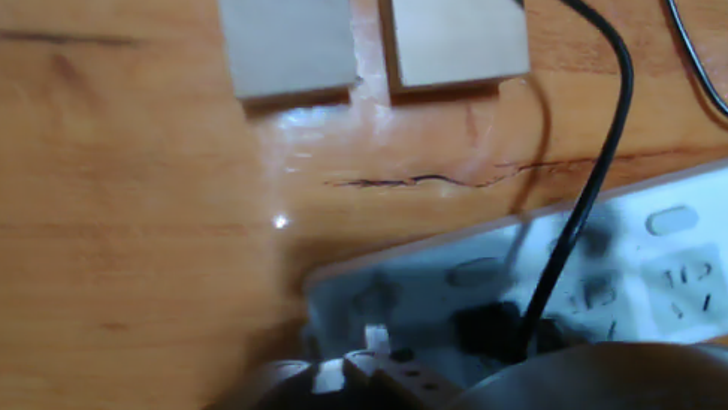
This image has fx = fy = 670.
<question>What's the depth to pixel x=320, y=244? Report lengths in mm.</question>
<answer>314 mm</answer>
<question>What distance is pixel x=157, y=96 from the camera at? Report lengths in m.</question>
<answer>0.303 m</answer>
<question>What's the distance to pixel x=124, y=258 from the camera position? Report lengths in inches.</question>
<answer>12.2 in</answer>
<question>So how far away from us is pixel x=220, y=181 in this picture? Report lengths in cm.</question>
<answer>30.8 cm</answer>
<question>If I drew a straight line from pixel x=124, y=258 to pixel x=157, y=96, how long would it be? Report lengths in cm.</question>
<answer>7.6 cm</answer>
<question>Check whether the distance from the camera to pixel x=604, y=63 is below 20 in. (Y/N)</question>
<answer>Y</answer>
